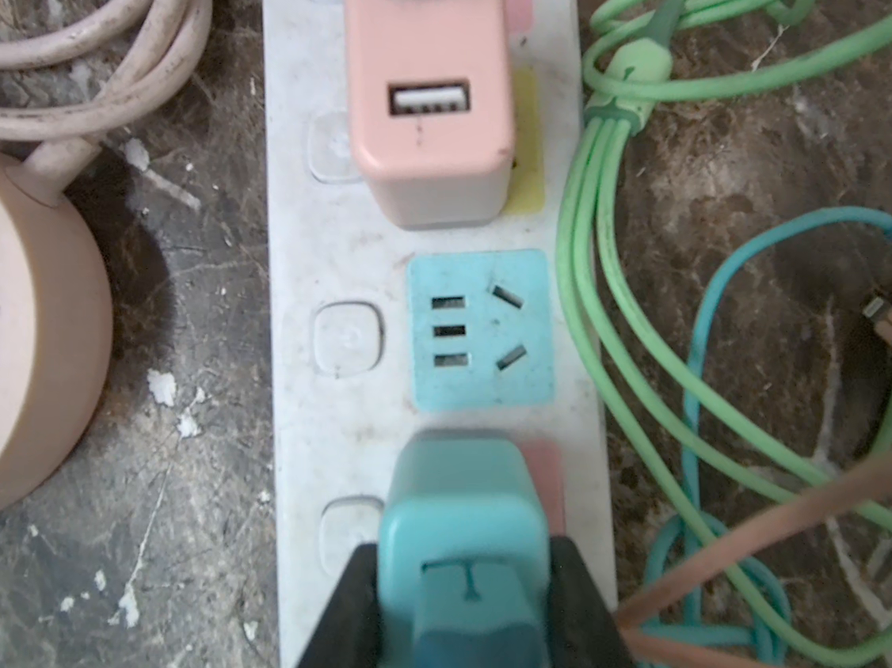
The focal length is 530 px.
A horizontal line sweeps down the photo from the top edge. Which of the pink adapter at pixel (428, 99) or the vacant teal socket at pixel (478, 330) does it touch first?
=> the pink adapter
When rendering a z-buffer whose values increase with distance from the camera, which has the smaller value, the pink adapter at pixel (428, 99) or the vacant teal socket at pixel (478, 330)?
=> the pink adapter
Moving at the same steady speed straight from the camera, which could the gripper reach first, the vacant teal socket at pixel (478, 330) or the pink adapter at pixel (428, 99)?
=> the pink adapter
